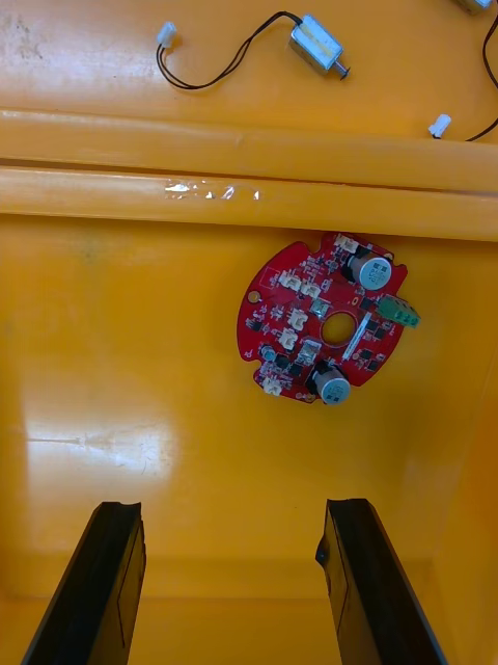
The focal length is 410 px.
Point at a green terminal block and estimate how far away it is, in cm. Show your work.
Location: (391, 308)
Endpoints: (379, 302), (419, 322)
Apparent size = √((419 − 379)² + (322 − 302)²) = 45 px
Actual size ≈ 2.1 cm
Distance from the camera = focal length × actual size / apparent size = 410 × 2.1 / 45 = 19.1 cm
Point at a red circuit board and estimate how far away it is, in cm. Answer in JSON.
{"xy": [267, 310], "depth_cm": 19.9}
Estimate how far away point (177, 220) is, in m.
0.137
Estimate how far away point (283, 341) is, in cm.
20.7
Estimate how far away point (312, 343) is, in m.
0.210
